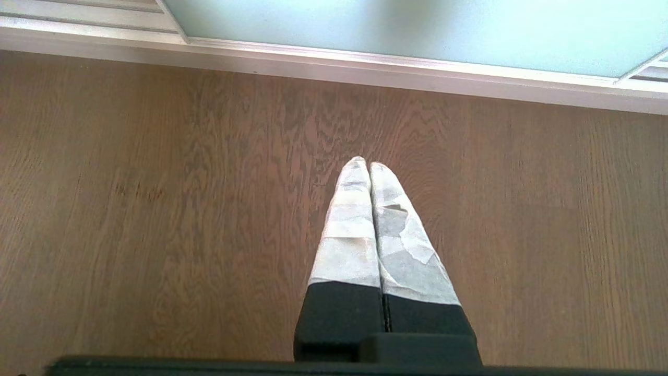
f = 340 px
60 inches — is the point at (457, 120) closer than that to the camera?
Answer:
yes
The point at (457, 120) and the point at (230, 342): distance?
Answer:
about 23.6 inches
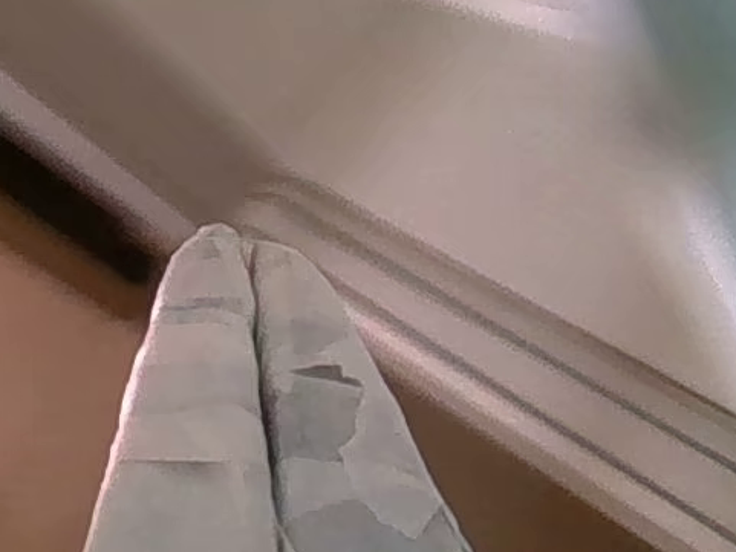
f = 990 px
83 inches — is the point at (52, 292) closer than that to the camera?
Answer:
yes
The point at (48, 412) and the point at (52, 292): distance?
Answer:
about 6.5 inches
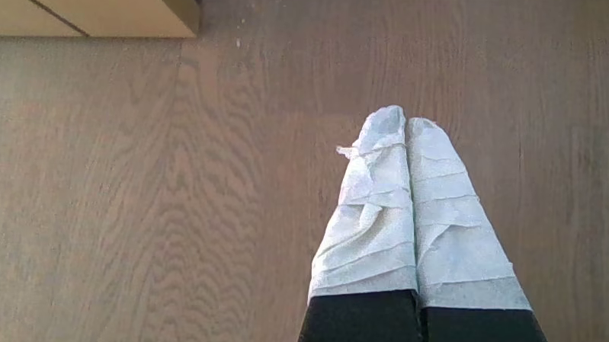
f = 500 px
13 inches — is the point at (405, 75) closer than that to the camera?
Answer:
no
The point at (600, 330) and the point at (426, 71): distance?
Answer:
about 15.1 inches
